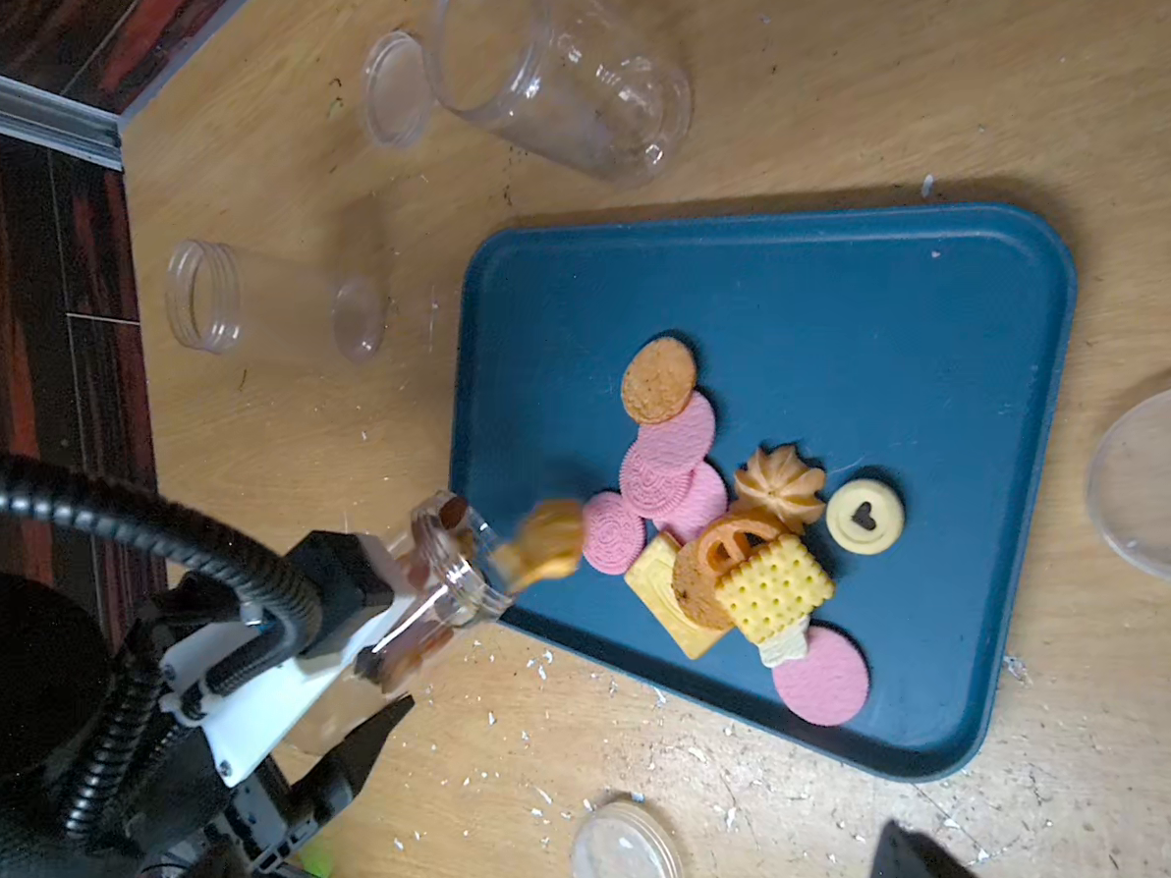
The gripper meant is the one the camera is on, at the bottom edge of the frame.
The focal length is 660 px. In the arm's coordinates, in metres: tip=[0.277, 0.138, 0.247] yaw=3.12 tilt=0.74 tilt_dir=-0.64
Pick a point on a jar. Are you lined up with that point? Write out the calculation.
Jar: at (448, 579)
Spot straight below the gripper: (887, 601)
Gap right in the image ≈ -0.140 m
Gap up in the image ≈ 0.010 m
Image right, in the arm's axes = (cos(yaw), sin(yaw)) = (cos(3.12), sin(3.12)) = (-1.000, 0.022)
Image up, in the arm's axes = (-sin(yaw), cos(yaw)) = (-0.022, -1.000)
Move = gap right × image right + gap up × image up = -0.140 × (-1.000, 0.022) + 0.010 × (-0.022, -1.000) = (0.140, -0.013) m
Goal = tip + move = (0.277, 0.138) + (0.140, -0.013) = (0.417, 0.125) m
Distance to move = √(0.140² + (-0.013)²) = 0.141 m
Lined up (within 0.02 m)? 0.141 ≥ 0.02, so no
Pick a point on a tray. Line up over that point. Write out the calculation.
Tray: at (875, 324)
Spot straight below the gripper: (887, 601)
Gap right in the image ≈ -0.007 m
Gap up in the image ≈ 0.111 m
Image right, in the arm's axes = (cos(yaw), sin(yaw)) = (cos(3.12), sin(3.12)) = (-1.000, 0.022)
Image up, in the arm's axes = (-sin(yaw), cos(yaw)) = (-0.022, -1.000)
Move = gap right × image right + gap up × image up = -0.007 × (-1.000, 0.022) + 0.111 × (-0.022, -1.000) = (0.005, -0.111) m
Goal = tip + move = (0.277, 0.138) + (0.005, -0.111) = (0.282, 0.027) m
Distance to move = √(0.005² + (-0.111)²) = 0.111 m
Lined up before moving (within 0.02 m)? 0.111 ≥ 0.02, so no
